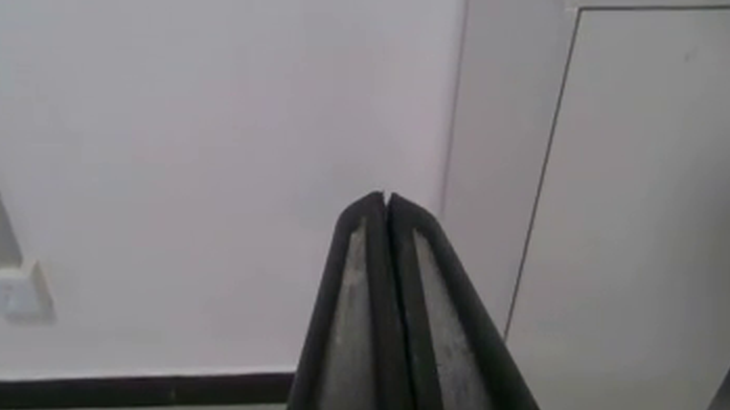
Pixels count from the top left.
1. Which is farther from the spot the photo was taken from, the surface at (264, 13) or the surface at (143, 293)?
the surface at (143, 293)
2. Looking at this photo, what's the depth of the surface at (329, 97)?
~0.729 meters
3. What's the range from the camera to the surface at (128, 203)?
~0.784 meters
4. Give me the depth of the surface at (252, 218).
~0.812 meters
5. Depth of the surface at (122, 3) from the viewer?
~0.653 meters
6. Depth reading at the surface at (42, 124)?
~0.716 meters
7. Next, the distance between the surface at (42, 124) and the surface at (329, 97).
~0.305 meters
